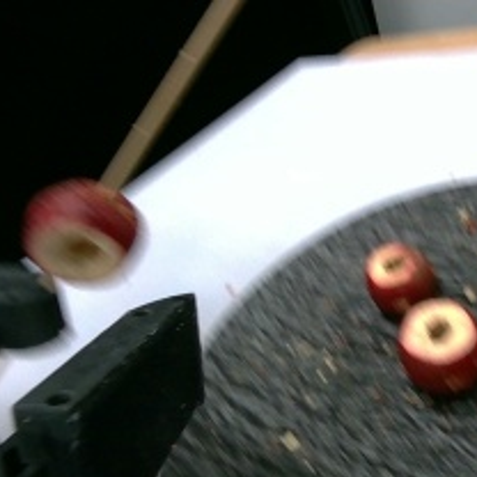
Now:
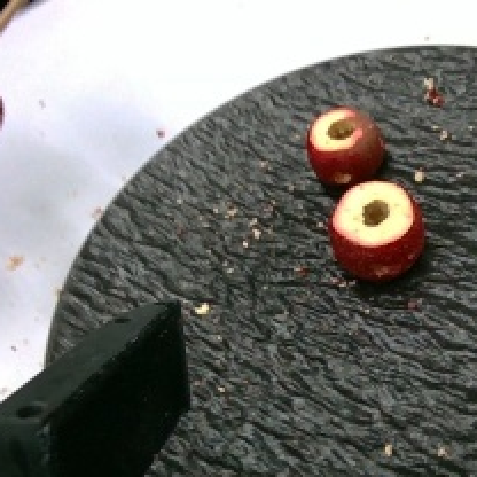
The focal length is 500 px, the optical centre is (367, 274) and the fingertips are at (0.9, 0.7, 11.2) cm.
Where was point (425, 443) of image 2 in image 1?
out of view
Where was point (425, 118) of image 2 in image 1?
[467, 244]
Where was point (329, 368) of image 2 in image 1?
out of view
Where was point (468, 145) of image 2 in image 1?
out of view
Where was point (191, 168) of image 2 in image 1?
[264, 314]
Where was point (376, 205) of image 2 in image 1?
[436, 321]
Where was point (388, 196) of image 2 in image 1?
[446, 311]
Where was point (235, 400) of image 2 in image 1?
out of view
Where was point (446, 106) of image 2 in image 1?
out of view
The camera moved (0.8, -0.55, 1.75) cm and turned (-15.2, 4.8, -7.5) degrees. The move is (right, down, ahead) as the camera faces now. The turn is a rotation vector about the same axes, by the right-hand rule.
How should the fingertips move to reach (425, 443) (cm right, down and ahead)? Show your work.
In image 1: out of view, so can't triangulate
Depth by eye: about 12.9 cm
Right of the camera = (x - centre x) * depth / focal length = (425 - 367) * 12.9 / 500 = 1.5 cm
Down from the camera = (y - centre y) * depth / focal length = (443 - 274) * 12.9 / 500 = 4.4 cm
Offset = (right, down, depth) - fingertips = (1.5, 4.4, 12.9) - (0.9, 0.7, 11.2) = (0.6, 3.7, 1.7) cm
Would closing now pinch that exact spot? no
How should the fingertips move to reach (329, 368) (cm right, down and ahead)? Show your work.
In image 1: out of view, so can't triangulate
Depth by eye: about 15.1 cm
Right of the camera = (x - centre x) * depth / focal length = (329 - 367) * 15.1 / 500 = -1.1 cm
Down from the camera = (y - centre y) * depth / focal length = (368 - 274) * 15.1 / 500 = 2.8 cm
Offset = (right, down, depth) - fingertips = (-1.1, 2.8, 15.1) - (0.9, 0.7, 11.2) = (-2.0, 2.1, 3.9) cm
Would closing now pinch that exact spot? no
